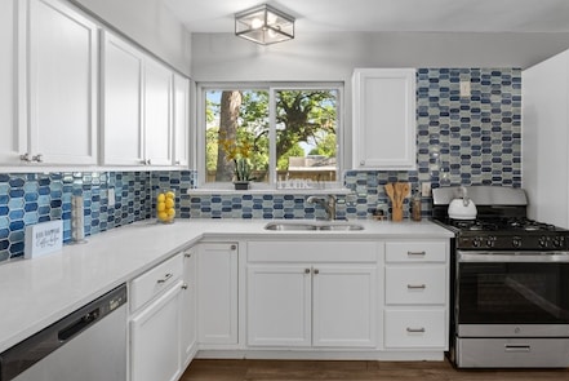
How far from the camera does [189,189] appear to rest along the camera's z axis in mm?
3773

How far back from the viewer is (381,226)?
10.6 ft

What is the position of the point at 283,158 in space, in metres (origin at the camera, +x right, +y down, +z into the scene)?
(0.00, -0.28, 3.78)

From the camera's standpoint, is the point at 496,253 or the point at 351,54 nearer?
the point at 496,253

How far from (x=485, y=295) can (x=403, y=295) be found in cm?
54

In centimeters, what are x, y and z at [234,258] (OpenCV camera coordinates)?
(-34, 46, 303)

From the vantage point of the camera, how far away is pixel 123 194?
3.34m

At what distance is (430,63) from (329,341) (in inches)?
91.9

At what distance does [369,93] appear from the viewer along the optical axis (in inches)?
129

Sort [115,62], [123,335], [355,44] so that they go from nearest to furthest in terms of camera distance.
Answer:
1. [123,335]
2. [115,62]
3. [355,44]

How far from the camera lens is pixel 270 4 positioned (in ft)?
9.75

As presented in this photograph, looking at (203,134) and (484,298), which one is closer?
(484,298)

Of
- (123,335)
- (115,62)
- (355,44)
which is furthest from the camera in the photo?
(355,44)

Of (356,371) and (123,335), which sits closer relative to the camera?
(123,335)

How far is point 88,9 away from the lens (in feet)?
6.90

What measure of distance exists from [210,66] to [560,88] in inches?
106

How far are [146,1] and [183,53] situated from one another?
755mm

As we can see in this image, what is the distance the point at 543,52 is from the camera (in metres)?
3.42

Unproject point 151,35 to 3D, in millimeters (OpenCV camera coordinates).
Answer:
(-847, -998, 2825)

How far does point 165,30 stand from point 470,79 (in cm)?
243

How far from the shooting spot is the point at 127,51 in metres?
2.55

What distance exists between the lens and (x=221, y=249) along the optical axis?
120 inches

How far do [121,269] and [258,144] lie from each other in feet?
6.67
